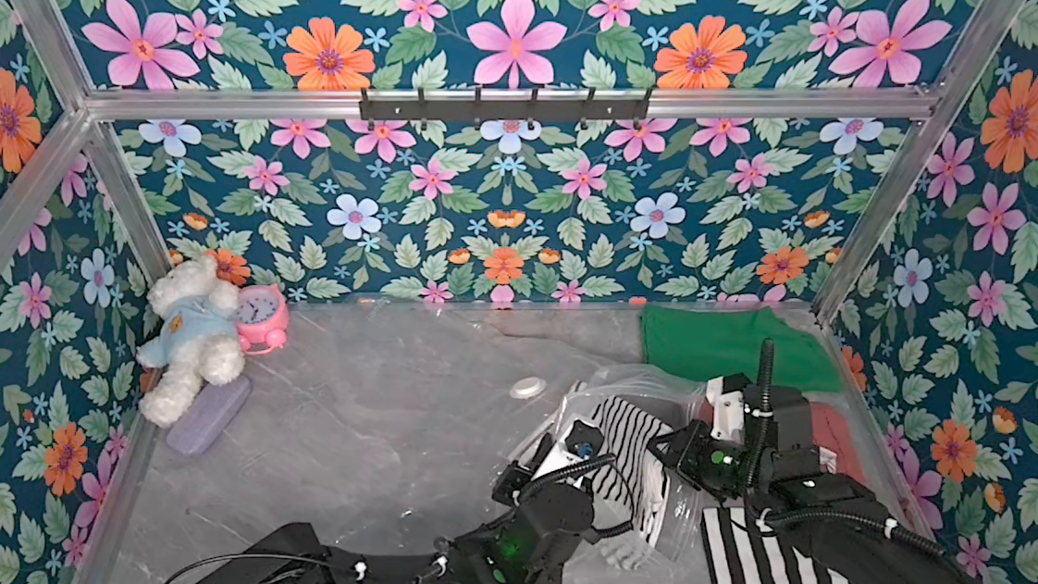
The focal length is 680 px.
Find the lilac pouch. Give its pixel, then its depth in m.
(213, 407), 1.045 m
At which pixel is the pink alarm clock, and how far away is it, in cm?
(263, 313), 118.8 cm
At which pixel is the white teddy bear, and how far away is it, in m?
(196, 339), 1.078 m
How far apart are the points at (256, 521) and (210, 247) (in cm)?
49.3
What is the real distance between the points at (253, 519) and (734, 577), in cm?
66.7
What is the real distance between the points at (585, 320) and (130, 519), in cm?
79.9
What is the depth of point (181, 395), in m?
1.04
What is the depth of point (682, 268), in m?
1.20
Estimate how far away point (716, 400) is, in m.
0.82
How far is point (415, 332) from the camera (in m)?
1.19
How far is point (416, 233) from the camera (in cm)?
114.1
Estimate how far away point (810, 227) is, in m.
1.14
